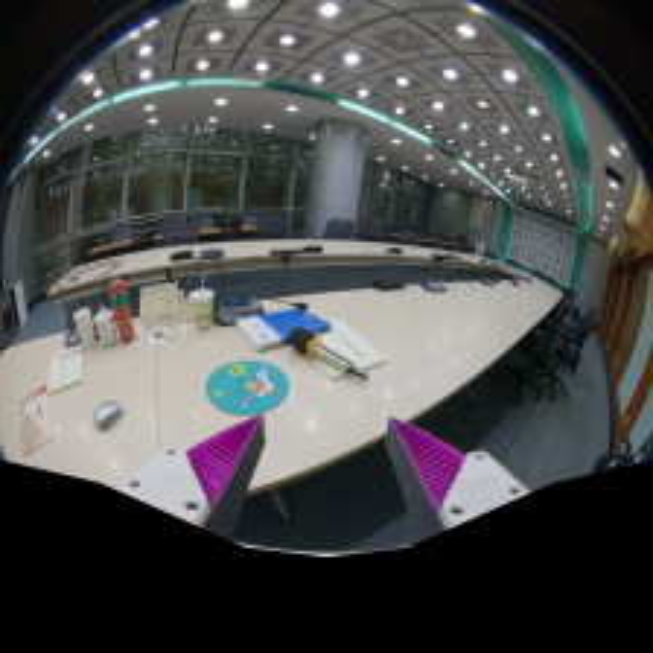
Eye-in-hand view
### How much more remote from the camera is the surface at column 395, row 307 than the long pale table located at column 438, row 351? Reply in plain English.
Roughly 0.38 metres farther from the camera.

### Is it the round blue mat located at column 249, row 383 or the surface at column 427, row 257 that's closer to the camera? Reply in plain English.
It looks like the round blue mat located at column 249, row 383 is nearer.

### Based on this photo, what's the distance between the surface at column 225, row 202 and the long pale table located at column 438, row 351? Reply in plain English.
Roughly 5.55 metres in a straight line.

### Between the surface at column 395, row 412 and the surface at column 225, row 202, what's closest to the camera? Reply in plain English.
The surface at column 395, row 412 is the nearer one.

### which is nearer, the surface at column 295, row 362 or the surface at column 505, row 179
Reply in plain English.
I'd say the surface at column 295, row 362.

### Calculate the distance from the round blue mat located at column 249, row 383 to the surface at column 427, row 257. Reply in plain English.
My estimate is 3.12 metres.

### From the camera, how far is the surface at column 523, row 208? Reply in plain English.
It's 6.06 metres away.

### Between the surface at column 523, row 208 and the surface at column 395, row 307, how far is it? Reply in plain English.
They're about 8.97 metres apart.

